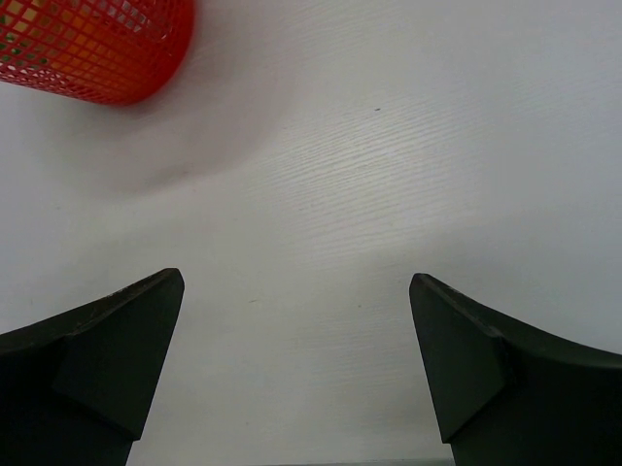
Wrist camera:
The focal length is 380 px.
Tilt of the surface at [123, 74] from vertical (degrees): 7
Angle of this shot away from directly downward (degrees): 19
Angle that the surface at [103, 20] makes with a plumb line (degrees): 10
